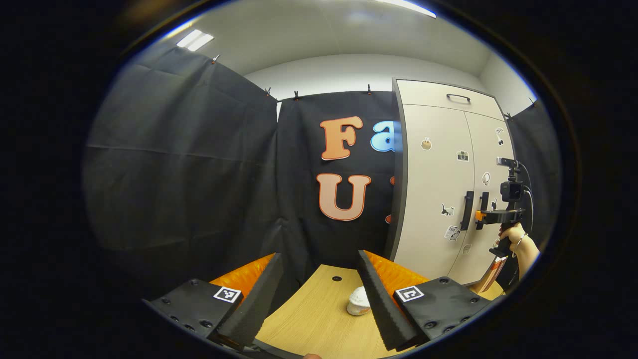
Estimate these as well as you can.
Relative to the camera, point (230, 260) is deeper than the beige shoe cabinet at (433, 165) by 20.0 cm.
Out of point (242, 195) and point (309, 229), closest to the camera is point (242, 195).
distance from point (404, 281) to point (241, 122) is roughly 94.6 cm
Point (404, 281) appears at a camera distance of 8.1 cm.
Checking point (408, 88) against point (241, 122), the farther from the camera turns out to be point (241, 122).
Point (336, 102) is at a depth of 105.1 cm.
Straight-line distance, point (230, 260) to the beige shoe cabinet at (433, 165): 100.2 cm.
